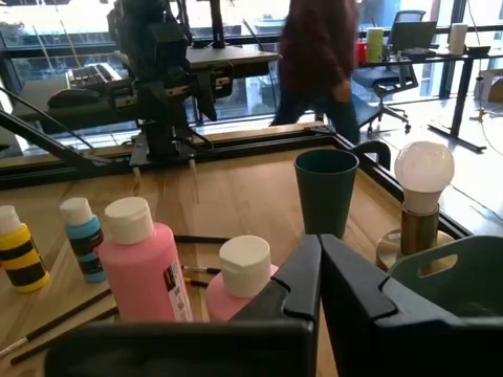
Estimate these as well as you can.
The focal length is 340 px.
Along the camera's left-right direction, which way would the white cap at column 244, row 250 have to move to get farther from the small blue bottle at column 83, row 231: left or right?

Right

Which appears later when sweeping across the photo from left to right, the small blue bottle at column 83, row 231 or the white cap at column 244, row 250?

The white cap

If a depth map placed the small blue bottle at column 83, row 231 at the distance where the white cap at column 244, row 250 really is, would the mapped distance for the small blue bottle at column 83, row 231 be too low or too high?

Too low

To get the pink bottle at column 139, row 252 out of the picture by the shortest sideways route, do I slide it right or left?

Left

